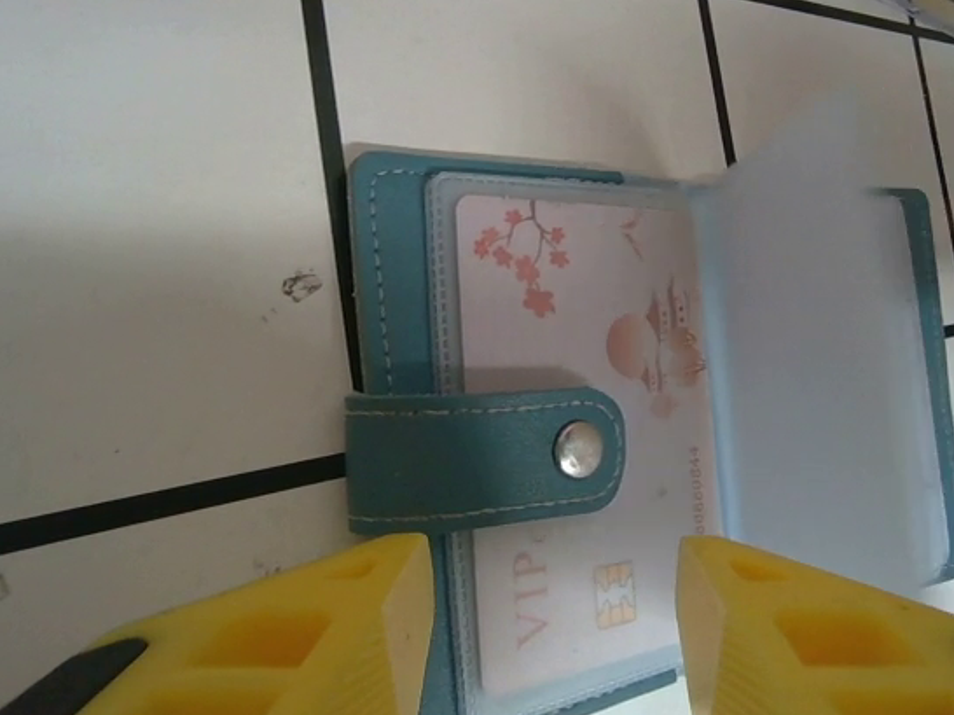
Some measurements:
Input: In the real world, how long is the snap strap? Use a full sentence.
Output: The length of the snap strap is about 1.9 inches.
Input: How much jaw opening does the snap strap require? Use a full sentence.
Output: The width across the snap strap works out to 0.8 inches.
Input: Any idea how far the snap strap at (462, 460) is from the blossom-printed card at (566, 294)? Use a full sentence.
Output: The segment joining the snap strap and the blossom-printed card has a length of 1.5 inches.
